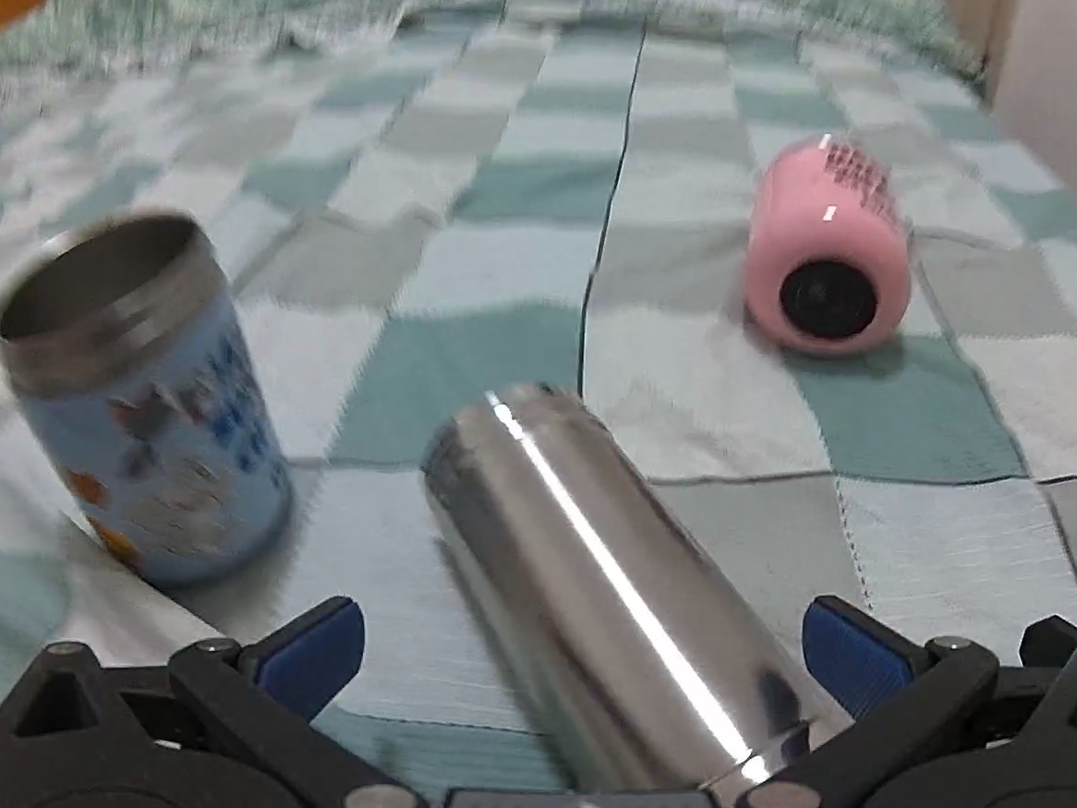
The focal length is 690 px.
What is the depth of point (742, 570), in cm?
22.9
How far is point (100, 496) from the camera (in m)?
0.174
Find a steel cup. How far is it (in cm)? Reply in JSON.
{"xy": [608, 593], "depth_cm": 16.6}
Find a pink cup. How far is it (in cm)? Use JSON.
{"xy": [829, 251], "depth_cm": 28.3}
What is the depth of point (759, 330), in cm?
32.9
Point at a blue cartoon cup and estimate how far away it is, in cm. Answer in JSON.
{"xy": [146, 408], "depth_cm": 16.5}
